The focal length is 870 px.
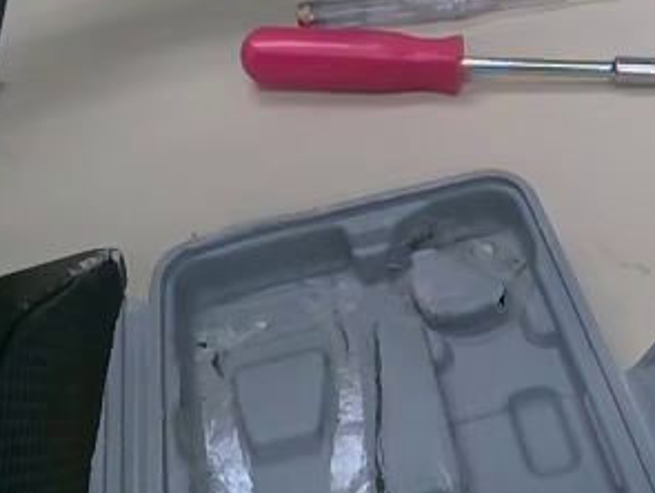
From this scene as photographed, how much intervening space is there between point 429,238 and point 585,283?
0.049 meters

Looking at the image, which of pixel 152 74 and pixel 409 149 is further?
pixel 152 74

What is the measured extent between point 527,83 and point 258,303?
5.41 inches

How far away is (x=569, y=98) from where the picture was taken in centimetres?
32.0

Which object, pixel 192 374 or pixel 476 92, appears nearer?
pixel 192 374

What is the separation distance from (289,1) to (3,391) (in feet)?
1.133

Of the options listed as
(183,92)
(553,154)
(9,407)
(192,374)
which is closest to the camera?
(9,407)

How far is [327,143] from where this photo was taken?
0.331 metres

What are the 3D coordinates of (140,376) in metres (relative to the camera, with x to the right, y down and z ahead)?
(-0.055, 0.038, 0.262)

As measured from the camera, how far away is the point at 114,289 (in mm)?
102

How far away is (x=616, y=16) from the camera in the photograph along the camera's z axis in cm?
34.6

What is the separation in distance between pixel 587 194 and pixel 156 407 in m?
0.152

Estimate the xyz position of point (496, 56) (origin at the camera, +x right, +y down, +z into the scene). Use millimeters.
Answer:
(67, -76, 344)

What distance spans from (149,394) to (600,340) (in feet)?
0.416

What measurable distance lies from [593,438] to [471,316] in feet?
0.158

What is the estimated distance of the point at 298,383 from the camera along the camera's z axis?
253 mm

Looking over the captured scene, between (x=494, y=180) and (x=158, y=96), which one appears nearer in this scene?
(x=494, y=180)

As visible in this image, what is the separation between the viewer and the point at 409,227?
275 mm

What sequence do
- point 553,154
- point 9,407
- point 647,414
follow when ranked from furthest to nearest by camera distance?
1. point 553,154
2. point 647,414
3. point 9,407

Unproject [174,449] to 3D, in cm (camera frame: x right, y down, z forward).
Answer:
(-4.2, 5.5, 24.4)

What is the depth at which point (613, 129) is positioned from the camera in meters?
0.305

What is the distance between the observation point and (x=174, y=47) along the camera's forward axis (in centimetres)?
38.8

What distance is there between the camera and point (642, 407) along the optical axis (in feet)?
0.714
